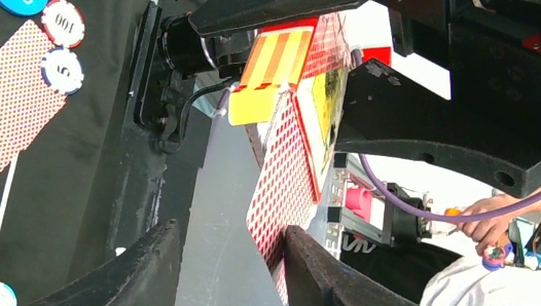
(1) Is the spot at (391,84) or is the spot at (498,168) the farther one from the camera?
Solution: It would be the spot at (391,84).
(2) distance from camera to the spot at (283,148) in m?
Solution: About 0.141 m from the camera.
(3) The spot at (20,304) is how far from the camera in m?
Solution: Looks like 0.327 m.
